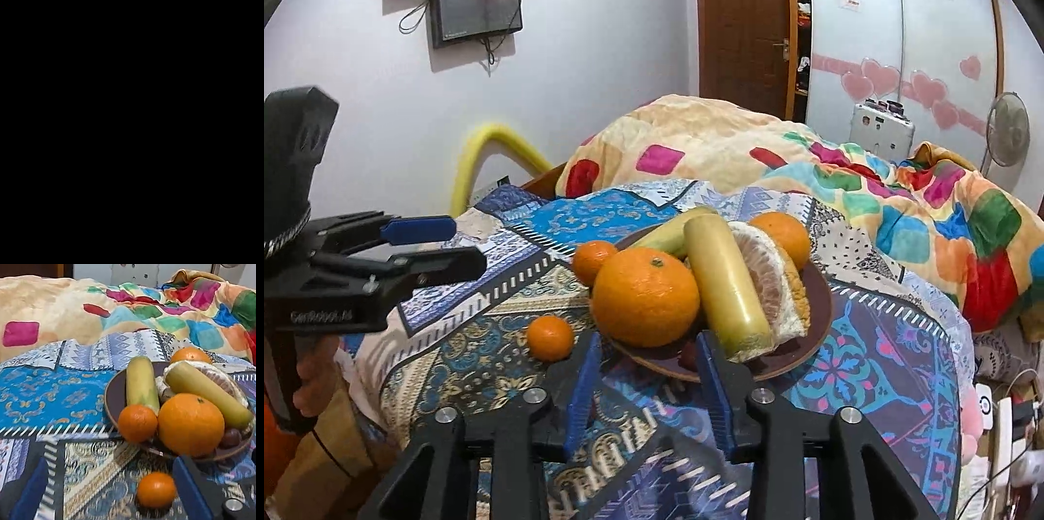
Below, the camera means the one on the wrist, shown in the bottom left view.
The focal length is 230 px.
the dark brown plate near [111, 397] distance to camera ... 28.1 cm.
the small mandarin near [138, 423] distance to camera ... 20.5 cm.
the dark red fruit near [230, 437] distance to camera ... 21.8 cm.
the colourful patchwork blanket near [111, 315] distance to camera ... 60.2 cm.
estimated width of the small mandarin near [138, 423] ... 3.7 cm.
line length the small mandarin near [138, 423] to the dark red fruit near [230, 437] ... 10.4 cm.
